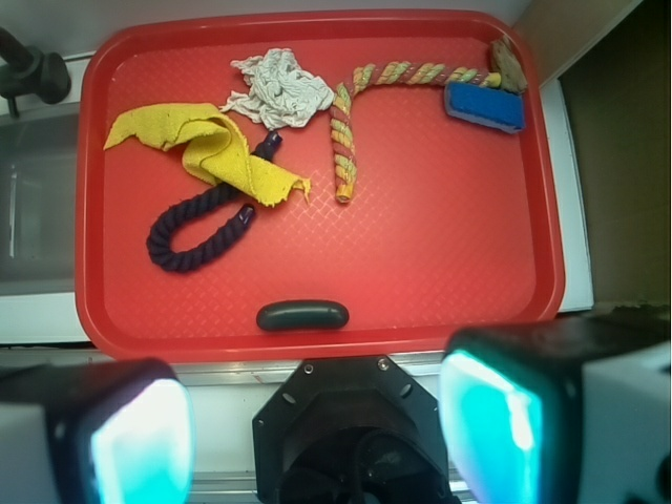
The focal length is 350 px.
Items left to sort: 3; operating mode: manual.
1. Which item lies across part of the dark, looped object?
A yellow cloth
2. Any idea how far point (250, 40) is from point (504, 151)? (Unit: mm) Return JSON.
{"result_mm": 258}
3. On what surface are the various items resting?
A red tray
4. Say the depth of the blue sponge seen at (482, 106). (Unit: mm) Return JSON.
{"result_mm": 297}
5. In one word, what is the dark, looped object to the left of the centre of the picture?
Rope
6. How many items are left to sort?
There are 3 items left to sort.
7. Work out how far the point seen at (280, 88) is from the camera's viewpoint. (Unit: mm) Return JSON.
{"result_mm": 301}
